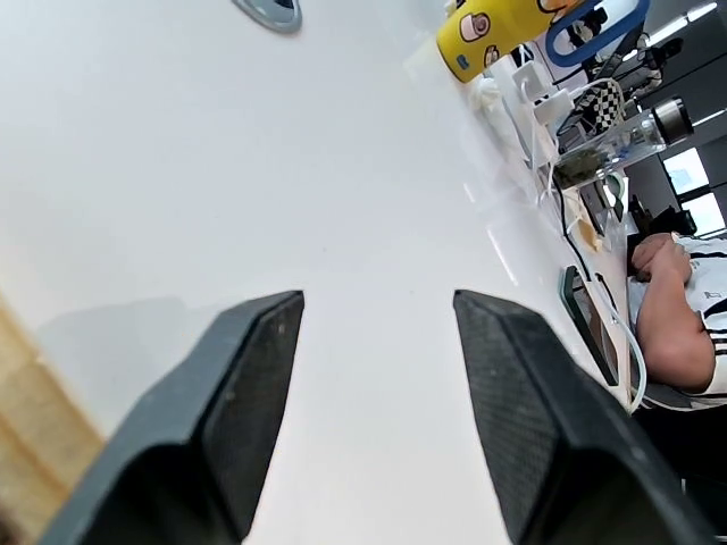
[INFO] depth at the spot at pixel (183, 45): 14.9 centimetres.
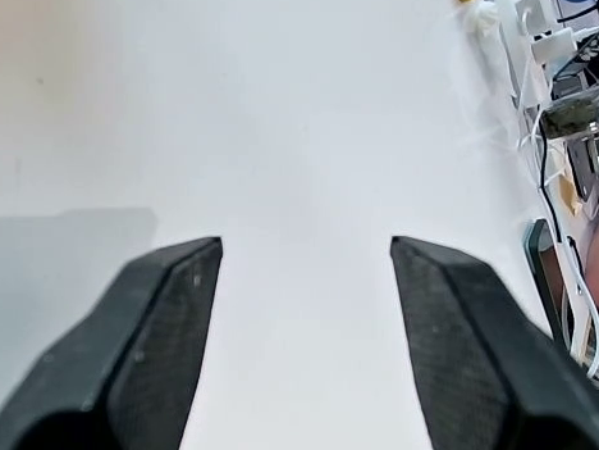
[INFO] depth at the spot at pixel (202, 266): 8.5 centimetres.
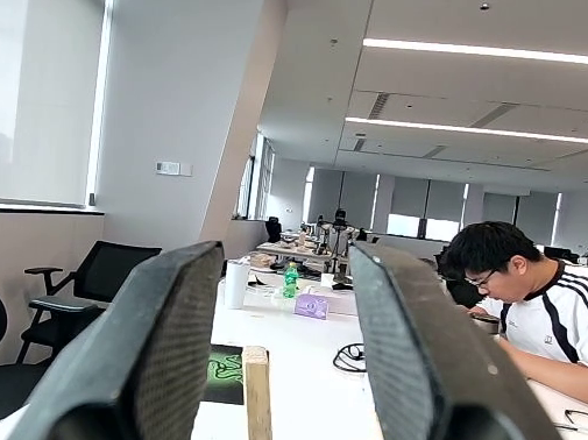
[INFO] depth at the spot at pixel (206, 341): 8.4 centimetres.
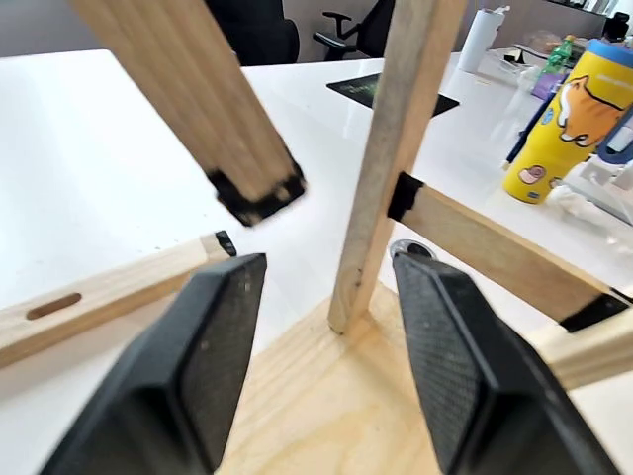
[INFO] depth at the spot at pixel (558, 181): 44.8 centimetres.
